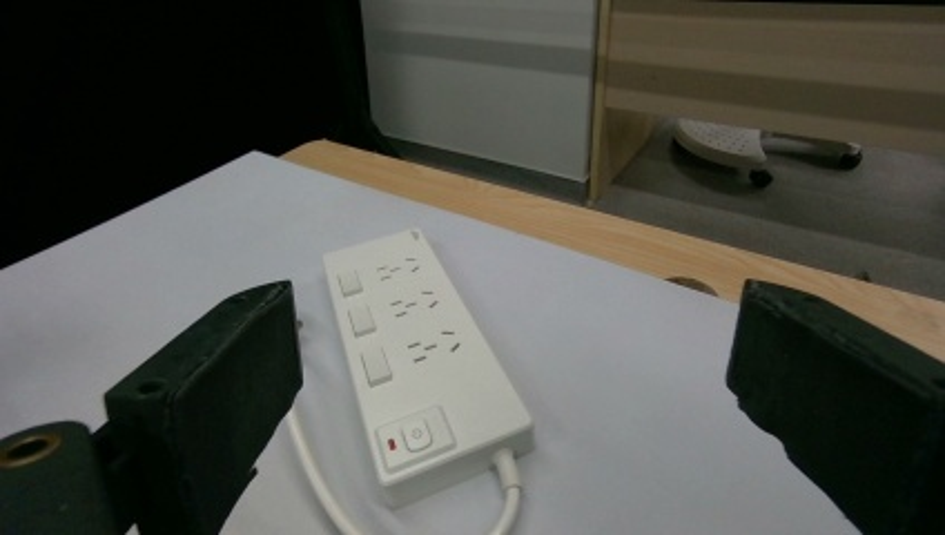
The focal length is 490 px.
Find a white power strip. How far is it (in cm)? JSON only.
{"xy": [444, 413], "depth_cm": 26.6}
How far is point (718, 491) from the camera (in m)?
0.24
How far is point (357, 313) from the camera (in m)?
0.33
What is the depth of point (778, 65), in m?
1.15
